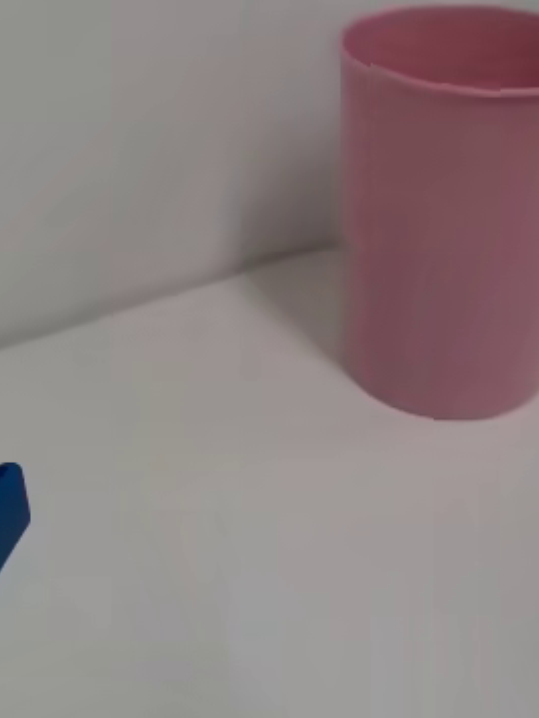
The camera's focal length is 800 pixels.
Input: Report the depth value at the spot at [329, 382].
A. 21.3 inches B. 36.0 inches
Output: A.
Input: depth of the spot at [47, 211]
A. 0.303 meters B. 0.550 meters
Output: B.
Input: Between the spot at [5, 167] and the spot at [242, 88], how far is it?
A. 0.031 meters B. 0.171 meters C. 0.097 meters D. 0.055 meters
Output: B.
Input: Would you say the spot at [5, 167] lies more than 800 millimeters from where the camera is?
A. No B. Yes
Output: A.
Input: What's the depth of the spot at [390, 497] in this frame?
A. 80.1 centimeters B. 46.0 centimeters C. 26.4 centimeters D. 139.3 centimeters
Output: B.
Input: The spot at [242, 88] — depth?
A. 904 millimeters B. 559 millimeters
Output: B.
